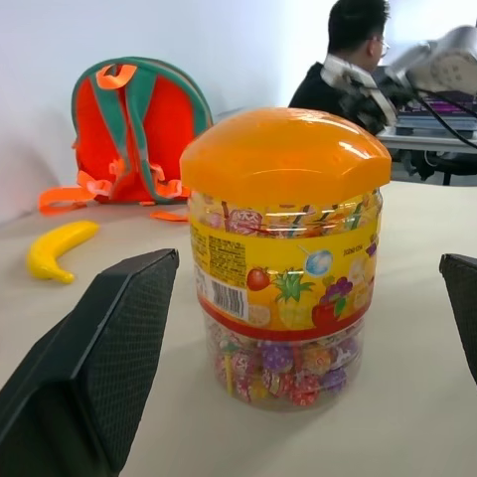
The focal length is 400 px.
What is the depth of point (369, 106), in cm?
46.3
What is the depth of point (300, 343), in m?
0.24
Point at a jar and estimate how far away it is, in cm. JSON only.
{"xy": [286, 249], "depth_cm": 21.8}
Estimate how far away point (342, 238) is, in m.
0.22
